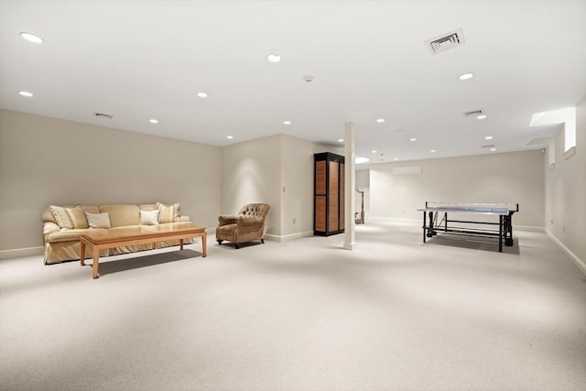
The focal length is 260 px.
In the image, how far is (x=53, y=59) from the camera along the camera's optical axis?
2973 mm

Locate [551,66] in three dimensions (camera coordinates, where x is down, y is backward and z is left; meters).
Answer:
(-1.53, -3.12, -3.07)

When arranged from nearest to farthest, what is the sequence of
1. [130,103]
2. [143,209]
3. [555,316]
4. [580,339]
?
[580,339] < [555,316] < [130,103] < [143,209]

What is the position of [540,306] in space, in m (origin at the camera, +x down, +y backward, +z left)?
(1.15, -2.71, -2.56)

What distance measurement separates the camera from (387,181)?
11430 mm

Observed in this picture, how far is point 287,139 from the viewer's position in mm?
6656

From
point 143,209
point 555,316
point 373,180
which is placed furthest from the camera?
point 373,180

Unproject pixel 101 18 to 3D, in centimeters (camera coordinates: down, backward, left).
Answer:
(-154, -229, 167)

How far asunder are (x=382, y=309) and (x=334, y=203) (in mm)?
5009

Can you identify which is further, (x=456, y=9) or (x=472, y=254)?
(x=472, y=254)

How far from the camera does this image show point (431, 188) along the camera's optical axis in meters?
10.3

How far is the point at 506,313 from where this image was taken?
2.54 metres

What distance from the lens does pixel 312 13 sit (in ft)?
7.27

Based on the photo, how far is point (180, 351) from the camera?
6.27 feet

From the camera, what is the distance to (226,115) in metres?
5.06

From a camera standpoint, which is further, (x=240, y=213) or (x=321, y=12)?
(x=240, y=213)

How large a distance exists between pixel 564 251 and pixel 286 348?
625cm

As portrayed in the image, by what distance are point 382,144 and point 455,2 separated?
5.74 metres

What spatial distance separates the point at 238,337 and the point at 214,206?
6.25 m

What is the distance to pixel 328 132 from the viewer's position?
6.38m

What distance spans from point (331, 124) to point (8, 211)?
6.35 m

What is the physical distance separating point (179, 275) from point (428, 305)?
3.20 metres

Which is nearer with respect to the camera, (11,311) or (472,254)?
(11,311)
